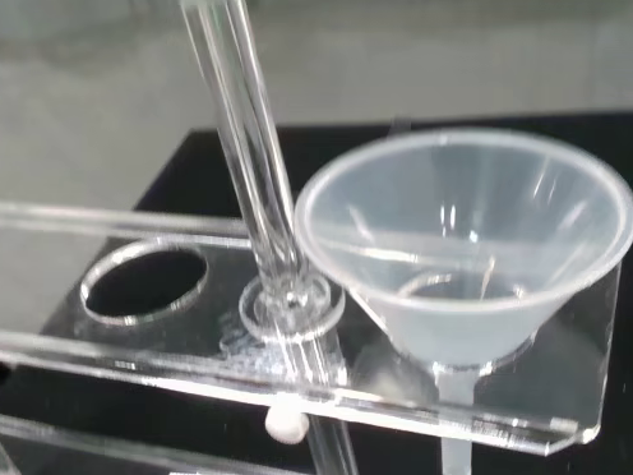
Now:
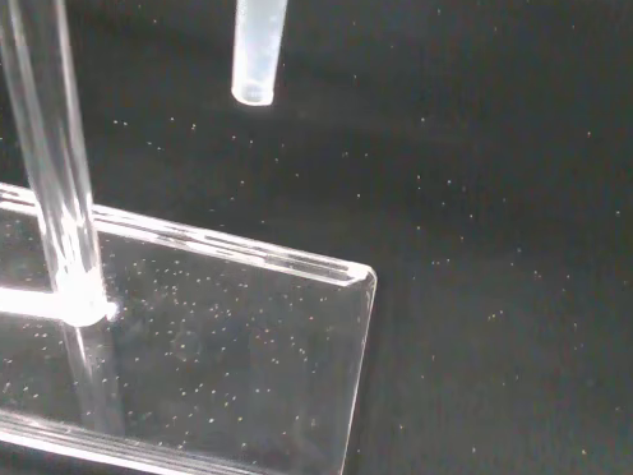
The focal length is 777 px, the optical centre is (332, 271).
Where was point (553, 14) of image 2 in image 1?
out of view
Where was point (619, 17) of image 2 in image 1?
out of view
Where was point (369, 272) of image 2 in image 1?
out of view
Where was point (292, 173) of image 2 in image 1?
hidden
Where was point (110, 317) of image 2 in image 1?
out of view
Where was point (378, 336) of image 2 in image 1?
out of view
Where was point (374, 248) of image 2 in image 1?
out of view
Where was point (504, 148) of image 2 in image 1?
out of view
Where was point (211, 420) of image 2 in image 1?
out of view
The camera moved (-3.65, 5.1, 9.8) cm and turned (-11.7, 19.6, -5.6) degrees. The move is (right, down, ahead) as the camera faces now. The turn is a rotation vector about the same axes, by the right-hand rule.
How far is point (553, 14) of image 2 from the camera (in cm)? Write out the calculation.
Same point in image 1: out of view, so can't triangulate
Depth by eye ≈ 45.7 cm
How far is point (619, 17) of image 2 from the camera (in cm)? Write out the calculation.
Same point in image 1: out of view, so can't triangulate
Depth by eye ≈ 46.6 cm
